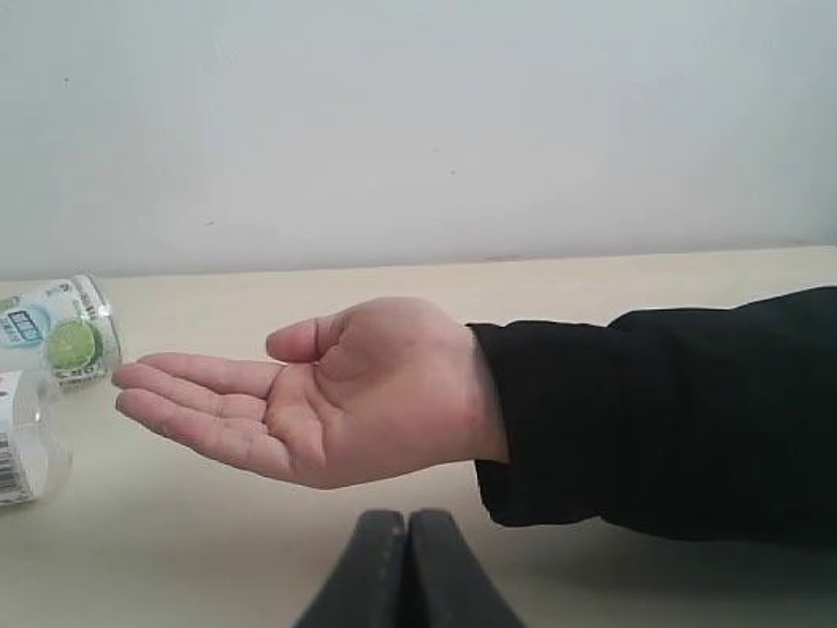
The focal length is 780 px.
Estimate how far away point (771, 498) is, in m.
0.28
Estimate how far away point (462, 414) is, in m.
0.28
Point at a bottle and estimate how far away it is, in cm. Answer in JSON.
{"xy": [57, 329], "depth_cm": 46.5}
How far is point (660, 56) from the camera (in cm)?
63.0
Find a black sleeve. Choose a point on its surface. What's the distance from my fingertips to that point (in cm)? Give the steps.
Where the fingertips would meet: at (412, 570), depth ≈ 12.0 cm
Black sleeve: at (755, 421), depth ≈ 28.0 cm
Forward = object depth − fingertip depth = 28.0 − 12.0 = 16.0 cm
Right of the fingertips ≈ 12.4 cm
Down from the fingertips ≈ -0.9 cm
Total distance = √(forward² + right² + down²) = √(16.0² + 12.4² + (-0.9)²) = 20.3 cm
